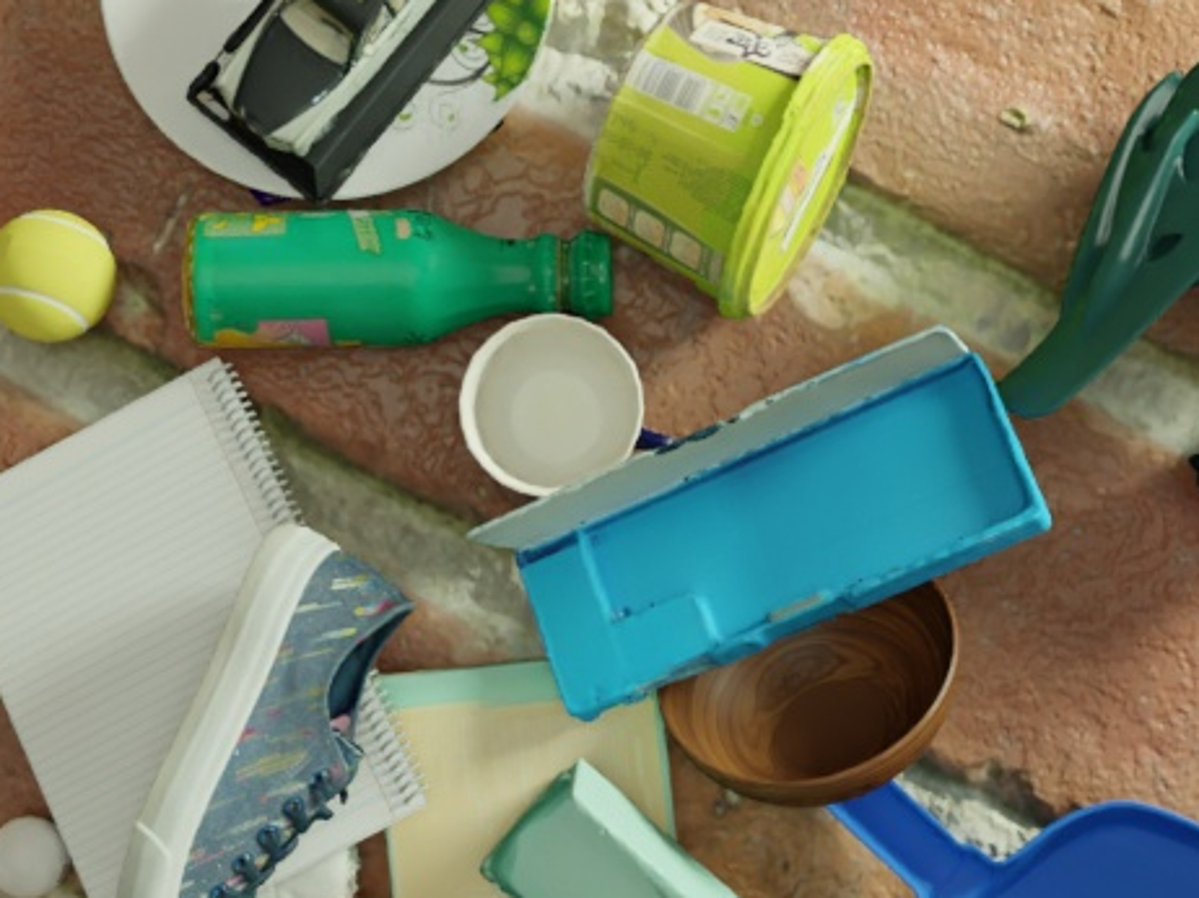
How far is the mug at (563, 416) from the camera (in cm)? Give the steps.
Endpoints: (457, 408), (645, 408)
True size ~ 9.2 cm
Apparent size = 645 - 457 = 188 px
Focal length ~ 2380 px
Depth = focal length * true size / apparent size = 2380 * 9.2 / 188 = 116.5 cm
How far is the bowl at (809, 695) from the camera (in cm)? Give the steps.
Endpoints: (676, 753), (959, 643)
True size ~ 14.7 cm
Apparent size = sqrt((959 - 676)**2 + (753 - 643)**2) = 304 px
Depth = focal length * true size / apparent size = 2380 * 14.7 / 304 = 115.1 cm
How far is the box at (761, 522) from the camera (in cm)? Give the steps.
Endpoints: (536, 621), (1011, 419)
True size ~ 23.6 cm
Apparent size = sqrt((1011 - 536)**2 + (621 - 419)**2) = 516 px
Depth = focal length * true size / apparent size = 2380 * 23.6 / 516 = 108.9 cm
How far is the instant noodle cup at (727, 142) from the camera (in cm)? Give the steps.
Endpoints: (855, 37), (719, 312)
True size ~ 14.8 cm
Apparent size = sqrt((855 - 719)**2 + (312 - 37)**2) = 307 px
Depth = focal length * true size / apparent size = 2380 * 14.8 / 307 = 114.7 cm
